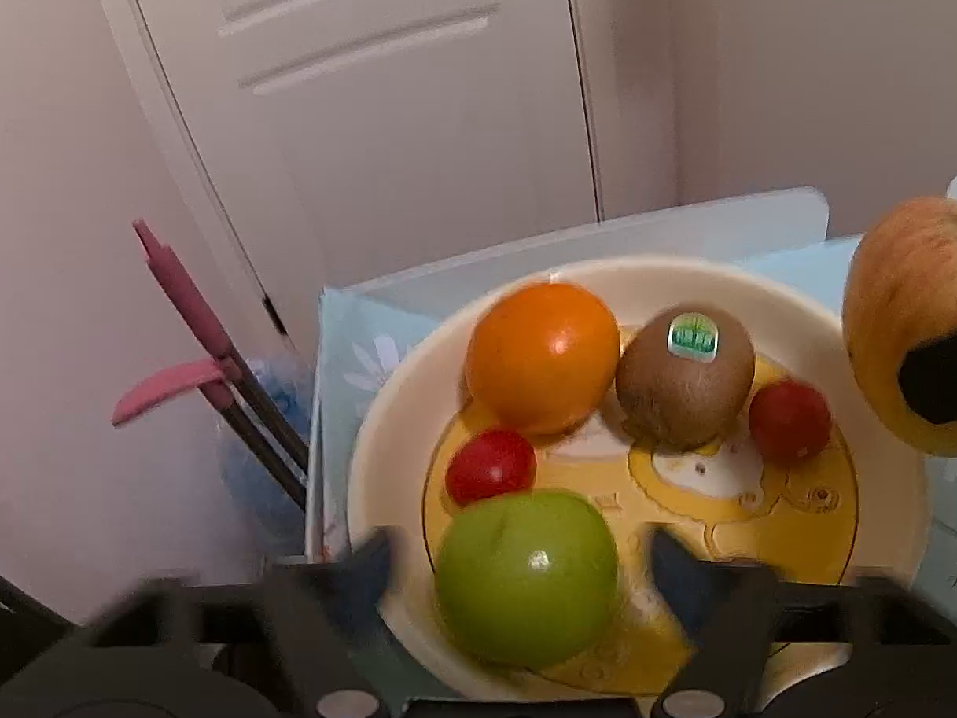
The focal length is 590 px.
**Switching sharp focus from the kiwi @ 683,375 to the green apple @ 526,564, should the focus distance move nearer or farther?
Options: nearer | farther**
nearer

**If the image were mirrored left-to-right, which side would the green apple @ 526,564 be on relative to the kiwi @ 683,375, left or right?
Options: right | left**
right

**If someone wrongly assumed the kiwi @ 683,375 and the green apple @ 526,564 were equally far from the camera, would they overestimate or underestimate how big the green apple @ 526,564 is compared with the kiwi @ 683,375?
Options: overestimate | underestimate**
overestimate

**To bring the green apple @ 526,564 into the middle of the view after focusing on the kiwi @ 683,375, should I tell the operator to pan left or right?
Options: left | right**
left

